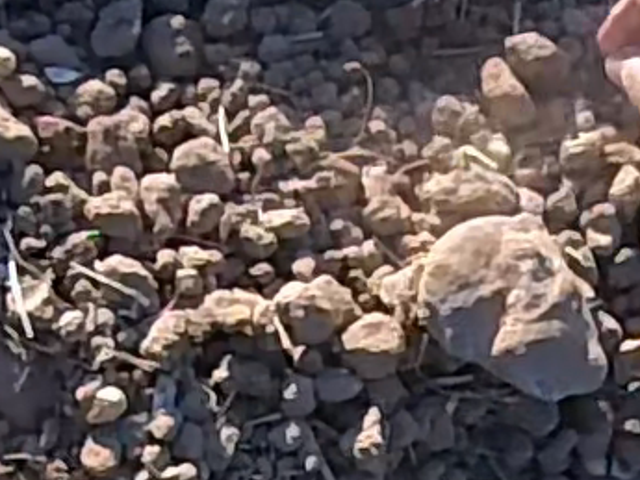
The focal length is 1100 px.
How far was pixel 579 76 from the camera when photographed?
1.616ft

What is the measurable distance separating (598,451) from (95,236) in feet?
0.756

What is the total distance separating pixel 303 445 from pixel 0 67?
0.191 m

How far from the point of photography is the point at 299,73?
47.5 cm

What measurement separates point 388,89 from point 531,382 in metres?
0.151

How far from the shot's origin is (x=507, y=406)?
0.464m

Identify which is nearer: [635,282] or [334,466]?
[334,466]

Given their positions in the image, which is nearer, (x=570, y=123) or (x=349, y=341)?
(x=349, y=341)

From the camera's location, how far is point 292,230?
1.448 ft

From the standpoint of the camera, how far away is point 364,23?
49.5 cm

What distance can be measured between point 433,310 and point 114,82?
0.531 feet

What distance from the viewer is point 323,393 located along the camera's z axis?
1.405ft

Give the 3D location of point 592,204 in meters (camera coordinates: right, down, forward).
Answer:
(0.117, -0.015, 0.476)

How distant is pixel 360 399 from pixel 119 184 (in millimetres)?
129

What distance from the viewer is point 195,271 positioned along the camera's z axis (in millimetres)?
426

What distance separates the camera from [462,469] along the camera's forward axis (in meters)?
0.465

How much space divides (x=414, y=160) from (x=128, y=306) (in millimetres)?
148

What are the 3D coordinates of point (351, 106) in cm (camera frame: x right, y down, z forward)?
(1.3, -5.7, 47.7)

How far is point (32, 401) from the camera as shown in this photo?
41.3 cm

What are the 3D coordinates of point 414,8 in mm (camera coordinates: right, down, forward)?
(42, -103, 497)

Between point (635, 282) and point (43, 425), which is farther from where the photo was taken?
point (635, 282)
